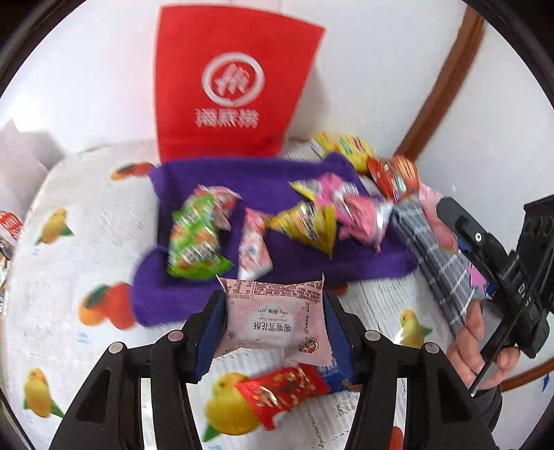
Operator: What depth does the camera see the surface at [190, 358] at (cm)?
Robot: It's about 6.4 cm away.
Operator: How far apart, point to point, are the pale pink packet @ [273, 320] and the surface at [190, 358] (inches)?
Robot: Somewhere around 1.8 in.
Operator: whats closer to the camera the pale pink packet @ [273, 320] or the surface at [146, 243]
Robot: Should be the pale pink packet @ [273, 320].
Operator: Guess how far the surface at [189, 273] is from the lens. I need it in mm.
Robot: Roughly 187 mm from the viewpoint.
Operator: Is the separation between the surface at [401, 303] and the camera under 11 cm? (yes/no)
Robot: no
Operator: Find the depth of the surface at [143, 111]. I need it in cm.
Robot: It's about 30.7 cm away.
